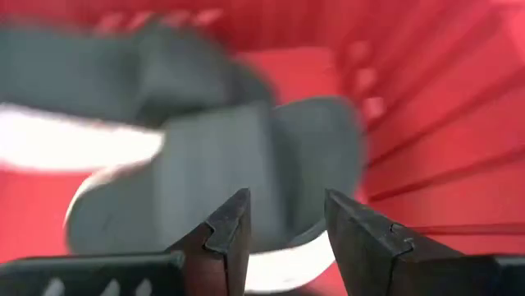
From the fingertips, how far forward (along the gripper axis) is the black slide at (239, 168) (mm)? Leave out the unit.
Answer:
67
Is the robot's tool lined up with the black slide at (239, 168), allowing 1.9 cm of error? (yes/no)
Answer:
No.
